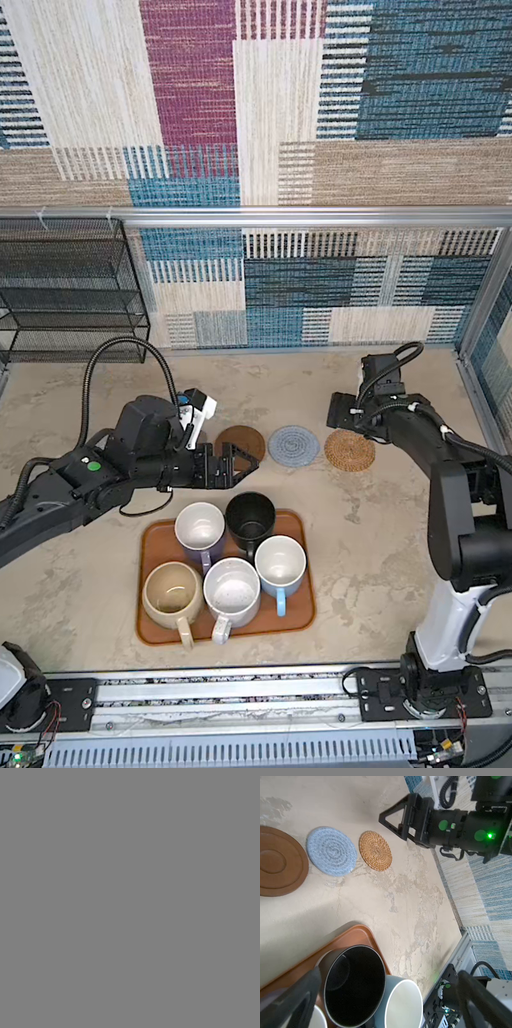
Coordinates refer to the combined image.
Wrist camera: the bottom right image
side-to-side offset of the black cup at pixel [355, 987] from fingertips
2.1 inches to the left

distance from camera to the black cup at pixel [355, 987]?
9.4 inches

